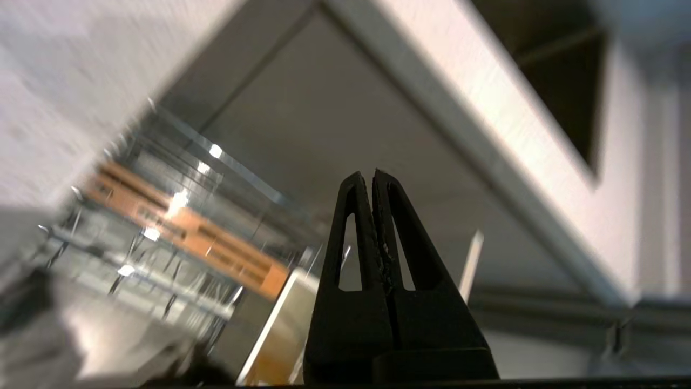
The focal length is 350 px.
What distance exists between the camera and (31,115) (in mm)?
164

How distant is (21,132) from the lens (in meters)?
0.161

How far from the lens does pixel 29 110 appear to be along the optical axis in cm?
16.4
